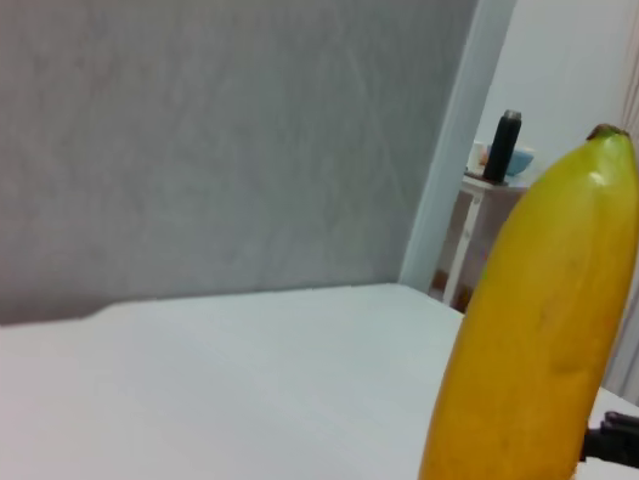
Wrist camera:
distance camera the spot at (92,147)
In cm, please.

58.9 cm.

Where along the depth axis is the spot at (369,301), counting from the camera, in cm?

82.4 cm.

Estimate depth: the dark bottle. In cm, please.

237.3 cm.

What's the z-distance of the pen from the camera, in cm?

Can't see any pen.

